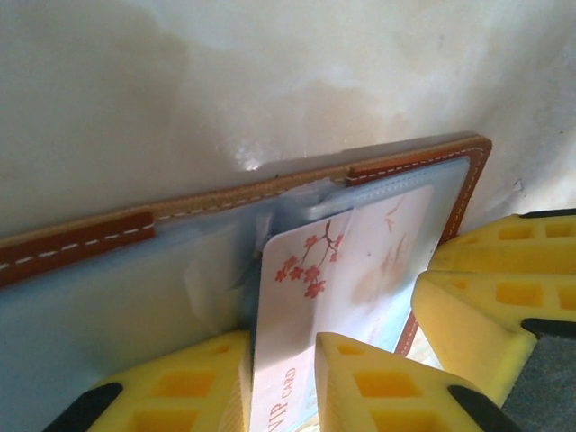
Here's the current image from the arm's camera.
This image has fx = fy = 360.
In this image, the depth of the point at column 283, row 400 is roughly 0.10 meters.
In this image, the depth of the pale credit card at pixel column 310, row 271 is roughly 0.08 meters.
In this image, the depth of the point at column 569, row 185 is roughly 0.18 meters.
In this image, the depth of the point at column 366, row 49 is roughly 0.07 meters.
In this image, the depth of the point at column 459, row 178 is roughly 0.10 meters.
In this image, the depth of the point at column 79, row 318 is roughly 0.06 meters.
